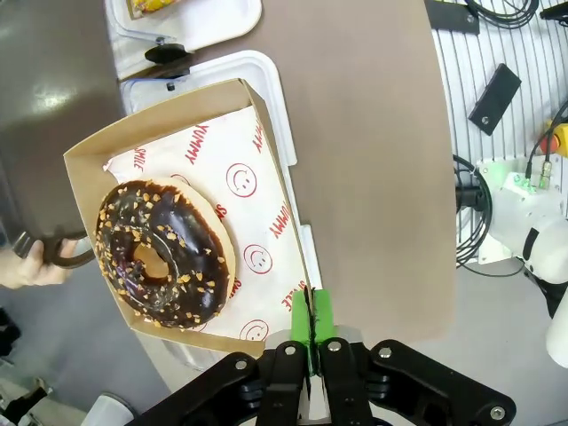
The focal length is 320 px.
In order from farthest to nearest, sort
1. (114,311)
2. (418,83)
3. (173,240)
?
1. (114,311)
2. (418,83)
3. (173,240)

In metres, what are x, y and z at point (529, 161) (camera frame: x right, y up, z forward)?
(0.502, 0.115, 0.513)

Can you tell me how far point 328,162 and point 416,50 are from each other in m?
0.223

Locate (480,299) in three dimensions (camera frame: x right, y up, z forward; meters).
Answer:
(0.976, -0.405, 1.351)

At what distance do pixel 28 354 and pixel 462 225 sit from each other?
3899 millimetres

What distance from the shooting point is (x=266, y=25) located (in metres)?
0.420

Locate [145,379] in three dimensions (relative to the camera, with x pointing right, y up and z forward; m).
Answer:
(-1.071, -1.254, 2.121)

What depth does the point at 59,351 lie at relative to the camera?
225.1 cm

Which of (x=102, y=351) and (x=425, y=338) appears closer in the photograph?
(x=425, y=338)

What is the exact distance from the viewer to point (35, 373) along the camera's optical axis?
101.39 inches

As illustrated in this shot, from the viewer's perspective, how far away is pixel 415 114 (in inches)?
17.30

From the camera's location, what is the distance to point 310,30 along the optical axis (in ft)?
1.366

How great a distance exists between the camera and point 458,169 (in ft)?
1.915

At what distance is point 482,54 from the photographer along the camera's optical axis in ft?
1.642

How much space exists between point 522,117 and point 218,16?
2.038 ft

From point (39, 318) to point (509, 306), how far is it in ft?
11.204

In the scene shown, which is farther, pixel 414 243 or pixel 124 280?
pixel 414 243

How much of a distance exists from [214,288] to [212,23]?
0.423m

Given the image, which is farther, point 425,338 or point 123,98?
point 425,338

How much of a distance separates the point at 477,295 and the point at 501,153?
3.477 feet

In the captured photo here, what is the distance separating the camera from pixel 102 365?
7.126 feet

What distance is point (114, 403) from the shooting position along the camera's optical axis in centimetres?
230.9

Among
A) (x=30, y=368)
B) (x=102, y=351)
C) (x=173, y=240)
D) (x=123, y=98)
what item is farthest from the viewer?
(x=30, y=368)
